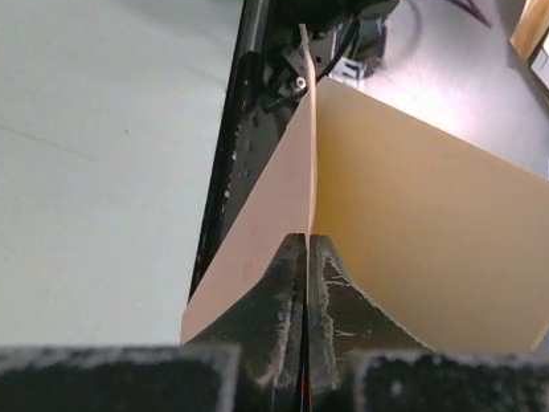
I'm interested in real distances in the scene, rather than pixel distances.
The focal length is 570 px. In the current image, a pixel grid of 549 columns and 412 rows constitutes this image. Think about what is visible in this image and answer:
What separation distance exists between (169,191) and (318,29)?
0.198 m

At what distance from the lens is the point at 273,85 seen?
49.4 cm

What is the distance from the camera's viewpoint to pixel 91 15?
426mm

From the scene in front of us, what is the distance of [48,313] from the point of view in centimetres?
38.4

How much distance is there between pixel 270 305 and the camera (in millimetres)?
96

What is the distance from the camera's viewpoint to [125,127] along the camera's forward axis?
42.9 cm

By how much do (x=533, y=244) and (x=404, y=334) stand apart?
0.064m

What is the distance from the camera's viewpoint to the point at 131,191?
0.425m

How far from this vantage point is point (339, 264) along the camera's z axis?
0.390 ft

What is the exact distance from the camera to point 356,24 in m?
0.506

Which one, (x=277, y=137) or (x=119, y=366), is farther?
(x=277, y=137)

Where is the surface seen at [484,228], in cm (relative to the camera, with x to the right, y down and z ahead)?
(5.1, 0.5, 13.5)

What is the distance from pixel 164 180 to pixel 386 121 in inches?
11.73

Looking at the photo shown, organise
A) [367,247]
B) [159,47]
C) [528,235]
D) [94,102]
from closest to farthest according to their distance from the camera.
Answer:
[528,235], [367,247], [94,102], [159,47]

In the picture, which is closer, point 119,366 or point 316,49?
point 119,366

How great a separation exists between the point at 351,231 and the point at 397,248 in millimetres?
15

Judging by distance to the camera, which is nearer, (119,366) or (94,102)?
(119,366)

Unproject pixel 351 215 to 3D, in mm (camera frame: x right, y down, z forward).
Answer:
(22, 2, 159)

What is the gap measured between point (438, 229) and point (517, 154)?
622 mm

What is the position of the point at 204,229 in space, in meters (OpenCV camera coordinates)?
(-0.054, 0.018, 0.454)

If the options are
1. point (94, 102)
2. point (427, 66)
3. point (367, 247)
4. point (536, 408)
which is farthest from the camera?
point (427, 66)

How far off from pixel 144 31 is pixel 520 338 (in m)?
0.398

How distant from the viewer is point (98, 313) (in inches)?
15.80
